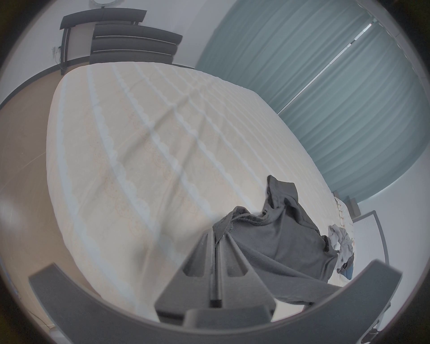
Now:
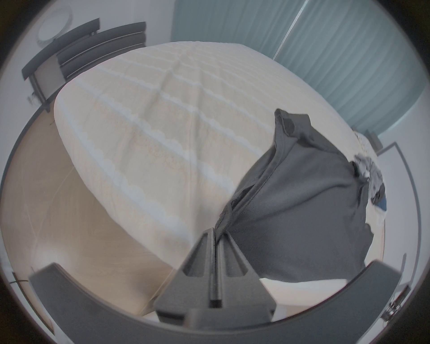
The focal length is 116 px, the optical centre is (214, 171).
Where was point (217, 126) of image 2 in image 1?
[194, 195]
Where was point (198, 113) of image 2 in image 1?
[180, 174]
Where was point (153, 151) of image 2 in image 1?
[119, 208]
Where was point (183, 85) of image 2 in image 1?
[179, 131]
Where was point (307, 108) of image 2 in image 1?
[294, 177]
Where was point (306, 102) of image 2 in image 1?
[295, 168]
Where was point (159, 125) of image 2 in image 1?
[135, 178]
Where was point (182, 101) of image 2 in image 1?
[169, 152]
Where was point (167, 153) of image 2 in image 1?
[133, 216]
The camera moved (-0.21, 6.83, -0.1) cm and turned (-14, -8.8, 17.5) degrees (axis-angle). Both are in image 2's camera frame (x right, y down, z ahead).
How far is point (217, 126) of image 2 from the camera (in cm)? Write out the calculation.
Match in image 1: (194, 195)
Lens distortion: small
Without the rotation = (194, 195) rotated by (14, 8.8, -17.5) degrees = (216, 169)
Parallax in y = 169 - 126 = 43 px
Pixels from centre = 169 - 171 = -2 px
Depth = (focal length * move down - pixels from centre * move ahead) / parallax = (116 * 6.83 - (-2) * (-0.1)) / 43 = (792.28 - 0.2) / 43 = 792.08 / 43 = 18.4 cm
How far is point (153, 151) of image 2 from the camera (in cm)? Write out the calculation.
Match in image 1: (119, 208)
Lens distortion: too large to triangulate
Depth by eye: about 13.6 cm
